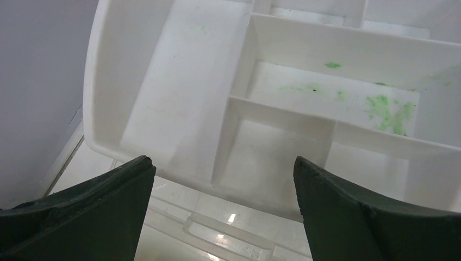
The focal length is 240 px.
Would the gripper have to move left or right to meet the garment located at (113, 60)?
Garment not visible
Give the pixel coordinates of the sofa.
Sofa not visible
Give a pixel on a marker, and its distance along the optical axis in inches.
Marker not visible
